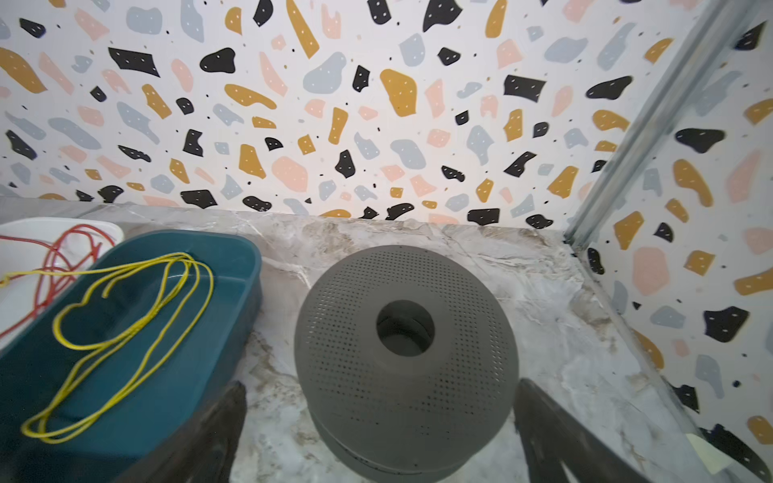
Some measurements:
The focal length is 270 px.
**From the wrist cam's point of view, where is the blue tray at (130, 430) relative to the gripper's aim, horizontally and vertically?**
left: 214 millimetres; down: 156 millimetres

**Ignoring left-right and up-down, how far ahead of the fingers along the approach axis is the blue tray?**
about 80 millimetres

